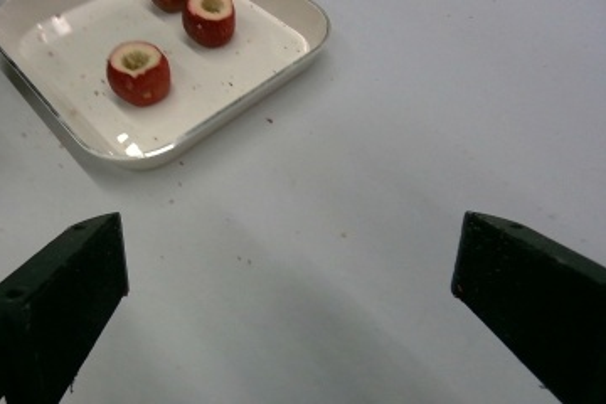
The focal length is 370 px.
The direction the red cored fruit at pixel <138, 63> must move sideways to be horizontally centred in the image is right.
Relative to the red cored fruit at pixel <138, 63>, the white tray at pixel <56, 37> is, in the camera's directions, 2.3 in to the left, 1.0 in up and 1.2 in forward.
